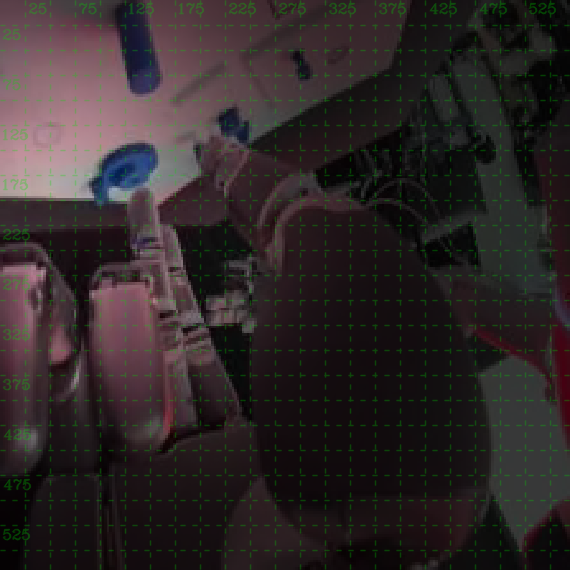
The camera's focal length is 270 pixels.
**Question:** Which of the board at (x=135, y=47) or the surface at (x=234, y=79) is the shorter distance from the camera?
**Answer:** board at (x=135, y=47)

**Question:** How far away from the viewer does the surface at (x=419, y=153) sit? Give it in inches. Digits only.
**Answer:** 55.5

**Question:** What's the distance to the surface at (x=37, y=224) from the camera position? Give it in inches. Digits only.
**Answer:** 9.7

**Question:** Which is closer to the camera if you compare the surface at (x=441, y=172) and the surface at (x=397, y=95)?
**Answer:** surface at (x=397, y=95)

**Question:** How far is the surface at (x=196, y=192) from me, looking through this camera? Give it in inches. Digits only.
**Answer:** 18.3

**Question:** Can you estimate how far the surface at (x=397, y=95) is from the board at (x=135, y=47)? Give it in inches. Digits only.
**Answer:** 18.7

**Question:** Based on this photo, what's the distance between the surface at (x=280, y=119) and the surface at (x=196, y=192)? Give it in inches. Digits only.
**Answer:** 8.4

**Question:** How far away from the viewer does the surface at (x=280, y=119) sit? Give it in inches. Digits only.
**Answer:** 12.9

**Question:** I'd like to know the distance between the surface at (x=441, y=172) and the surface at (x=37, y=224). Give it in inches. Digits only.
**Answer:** 70.6

